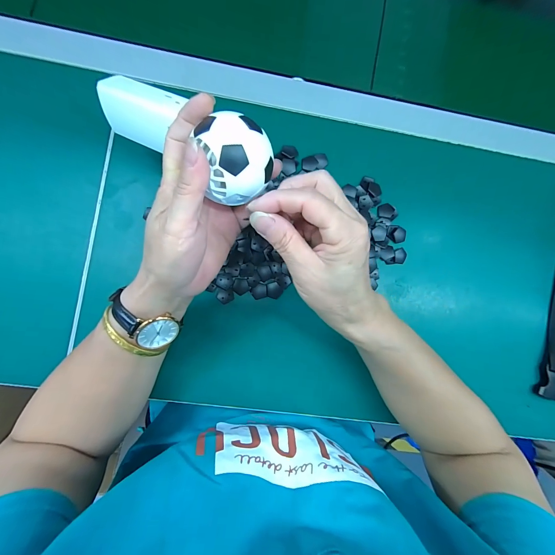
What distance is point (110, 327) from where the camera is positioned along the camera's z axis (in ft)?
0.72

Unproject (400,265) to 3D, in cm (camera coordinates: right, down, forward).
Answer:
(14.7, -1.4, 33.2)

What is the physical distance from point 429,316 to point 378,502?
0.674ft

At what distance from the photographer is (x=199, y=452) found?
21.6 cm

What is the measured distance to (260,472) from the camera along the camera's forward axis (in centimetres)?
21.0

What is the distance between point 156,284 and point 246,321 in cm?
13.2

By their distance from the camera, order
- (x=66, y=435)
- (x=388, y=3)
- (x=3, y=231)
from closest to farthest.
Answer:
(x=66, y=435) → (x=388, y=3) → (x=3, y=231)

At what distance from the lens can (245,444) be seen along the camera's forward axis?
0.744ft

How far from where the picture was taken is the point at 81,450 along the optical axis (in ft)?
0.75

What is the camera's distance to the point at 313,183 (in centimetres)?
19.8

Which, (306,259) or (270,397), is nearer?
(306,259)

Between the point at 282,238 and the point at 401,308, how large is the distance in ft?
0.68

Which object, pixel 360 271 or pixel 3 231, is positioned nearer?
pixel 360 271

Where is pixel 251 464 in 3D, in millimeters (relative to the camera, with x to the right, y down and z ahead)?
(-20, 142, 210)

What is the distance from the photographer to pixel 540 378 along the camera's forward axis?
335 millimetres

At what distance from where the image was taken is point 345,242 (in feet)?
0.59

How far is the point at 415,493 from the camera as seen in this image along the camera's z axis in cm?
23.7

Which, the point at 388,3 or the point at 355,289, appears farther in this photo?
the point at 388,3

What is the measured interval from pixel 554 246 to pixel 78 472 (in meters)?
0.57

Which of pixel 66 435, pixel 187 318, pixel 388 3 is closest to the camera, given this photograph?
pixel 66 435

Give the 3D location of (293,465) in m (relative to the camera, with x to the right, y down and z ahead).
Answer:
(0.013, 0.155, 0.228)

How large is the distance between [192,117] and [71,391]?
0.23 meters

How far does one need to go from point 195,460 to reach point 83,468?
0.356 ft
